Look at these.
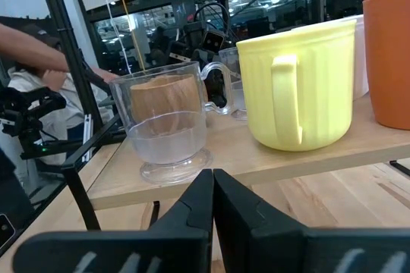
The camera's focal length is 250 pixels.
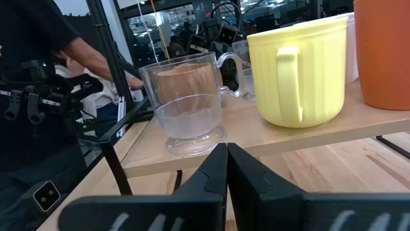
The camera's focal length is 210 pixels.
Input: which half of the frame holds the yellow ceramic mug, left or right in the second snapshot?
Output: Right.
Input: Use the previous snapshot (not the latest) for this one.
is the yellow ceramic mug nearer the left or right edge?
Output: Right.
